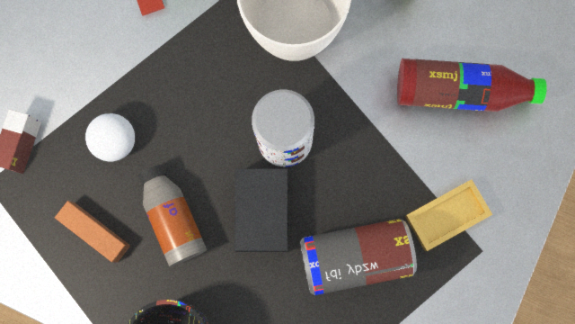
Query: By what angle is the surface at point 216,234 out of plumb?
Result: 90 degrees
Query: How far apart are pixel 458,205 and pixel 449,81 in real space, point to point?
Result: 14.8cm
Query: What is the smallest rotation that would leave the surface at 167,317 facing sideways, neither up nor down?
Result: 90 degrees
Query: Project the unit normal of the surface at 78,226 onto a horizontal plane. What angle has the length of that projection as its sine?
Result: 0 degrees
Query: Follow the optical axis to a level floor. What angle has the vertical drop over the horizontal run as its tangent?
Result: 81 degrees
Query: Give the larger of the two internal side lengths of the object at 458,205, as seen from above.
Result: 7.6cm
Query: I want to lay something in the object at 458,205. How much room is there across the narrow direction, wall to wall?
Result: 3.5cm
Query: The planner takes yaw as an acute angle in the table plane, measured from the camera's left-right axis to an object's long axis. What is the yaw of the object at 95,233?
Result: 37 degrees
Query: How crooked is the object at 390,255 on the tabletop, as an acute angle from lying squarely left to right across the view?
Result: 11 degrees
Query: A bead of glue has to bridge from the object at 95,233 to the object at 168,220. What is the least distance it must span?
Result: 3.6cm
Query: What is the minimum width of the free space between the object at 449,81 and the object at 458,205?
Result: 8.2cm
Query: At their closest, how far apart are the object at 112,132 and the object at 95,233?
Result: 6.0cm
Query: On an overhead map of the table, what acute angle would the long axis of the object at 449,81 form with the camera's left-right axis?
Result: 4 degrees
